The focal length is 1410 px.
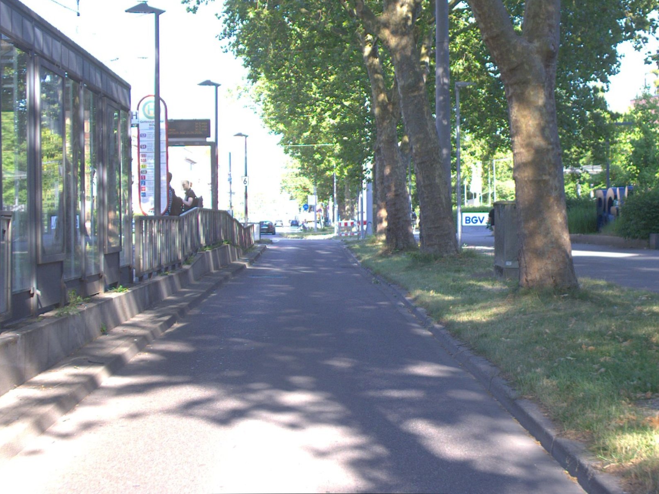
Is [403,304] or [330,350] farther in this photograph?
[403,304]

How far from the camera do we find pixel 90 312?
13.4 metres

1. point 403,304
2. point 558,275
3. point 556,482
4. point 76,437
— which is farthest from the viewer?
point 403,304

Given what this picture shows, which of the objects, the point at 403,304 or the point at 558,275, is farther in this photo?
the point at 403,304

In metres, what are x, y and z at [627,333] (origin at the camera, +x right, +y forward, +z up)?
(2.88, 13.68, -0.83)

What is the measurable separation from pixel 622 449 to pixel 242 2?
48.4 meters

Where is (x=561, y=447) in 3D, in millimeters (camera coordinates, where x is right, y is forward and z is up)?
(1461, 8887, -1254)

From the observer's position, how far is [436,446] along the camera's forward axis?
356 inches

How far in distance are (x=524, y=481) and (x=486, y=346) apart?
614 centimetres

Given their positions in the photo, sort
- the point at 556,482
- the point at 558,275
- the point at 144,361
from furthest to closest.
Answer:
the point at 558,275 → the point at 144,361 → the point at 556,482

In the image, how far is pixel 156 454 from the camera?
342 inches

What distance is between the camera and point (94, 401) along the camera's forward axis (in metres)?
11.0

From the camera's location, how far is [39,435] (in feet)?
29.7

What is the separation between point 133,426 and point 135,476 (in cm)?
183

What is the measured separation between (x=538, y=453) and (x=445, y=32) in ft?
124

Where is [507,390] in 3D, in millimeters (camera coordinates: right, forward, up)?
(1431, 11382, -1147)

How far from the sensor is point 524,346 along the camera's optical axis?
13.3 metres

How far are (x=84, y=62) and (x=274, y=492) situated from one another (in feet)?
26.8

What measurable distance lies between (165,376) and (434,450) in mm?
4227

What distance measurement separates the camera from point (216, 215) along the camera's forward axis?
32000 mm

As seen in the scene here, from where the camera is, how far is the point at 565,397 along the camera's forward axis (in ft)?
33.0

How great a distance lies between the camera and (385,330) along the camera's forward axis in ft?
57.6

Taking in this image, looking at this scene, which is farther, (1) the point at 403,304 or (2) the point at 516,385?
(1) the point at 403,304
